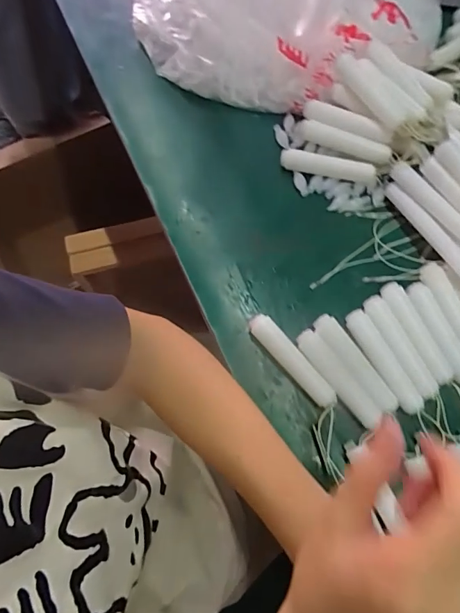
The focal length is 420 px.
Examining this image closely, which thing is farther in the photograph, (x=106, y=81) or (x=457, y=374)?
(x=106, y=81)

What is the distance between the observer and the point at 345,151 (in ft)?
1.374

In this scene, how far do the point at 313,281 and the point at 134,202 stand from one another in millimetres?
772

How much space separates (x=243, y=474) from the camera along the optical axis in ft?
0.961

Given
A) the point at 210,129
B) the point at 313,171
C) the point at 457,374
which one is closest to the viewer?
the point at 457,374

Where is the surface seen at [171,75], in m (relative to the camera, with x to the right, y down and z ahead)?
(-0.065, -0.260, 0.470)

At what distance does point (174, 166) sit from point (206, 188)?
0.178ft

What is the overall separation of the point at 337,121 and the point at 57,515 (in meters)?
0.412

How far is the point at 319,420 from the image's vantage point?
1.064 feet

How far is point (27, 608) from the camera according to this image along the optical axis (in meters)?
0.206

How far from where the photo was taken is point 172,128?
0.499 meters

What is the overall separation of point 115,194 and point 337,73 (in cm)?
74.5

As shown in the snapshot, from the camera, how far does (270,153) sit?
1.479 feet

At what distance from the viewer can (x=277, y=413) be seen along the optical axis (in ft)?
1.098

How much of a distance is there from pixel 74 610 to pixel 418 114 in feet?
1.517

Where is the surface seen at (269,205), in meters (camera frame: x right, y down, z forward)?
(0.042, -0.107, 0.442)

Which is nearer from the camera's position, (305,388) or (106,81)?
(305,388)

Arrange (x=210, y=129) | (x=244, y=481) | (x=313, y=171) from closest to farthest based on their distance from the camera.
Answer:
(x=244, y=481) < (x=313, y=171) < (x=210, y=129)

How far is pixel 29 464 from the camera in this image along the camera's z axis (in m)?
0.235

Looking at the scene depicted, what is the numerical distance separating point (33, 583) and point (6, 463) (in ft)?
0.207

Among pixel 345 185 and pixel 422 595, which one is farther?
pixel 345 185

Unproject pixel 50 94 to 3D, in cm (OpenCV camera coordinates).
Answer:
(-48.6, -57.2, 113.0)

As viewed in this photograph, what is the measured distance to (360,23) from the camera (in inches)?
16.70
